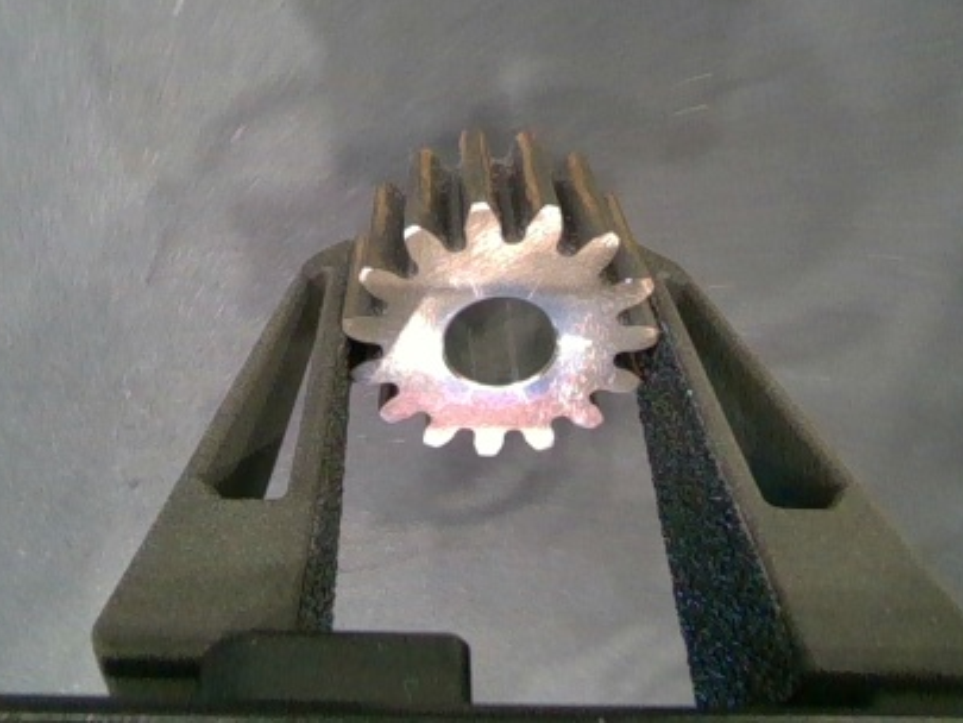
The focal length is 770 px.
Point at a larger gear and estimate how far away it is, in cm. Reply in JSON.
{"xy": [510, 269], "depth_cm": 10.1}
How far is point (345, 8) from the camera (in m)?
0.124
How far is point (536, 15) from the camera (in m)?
0.126
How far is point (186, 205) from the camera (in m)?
0.140
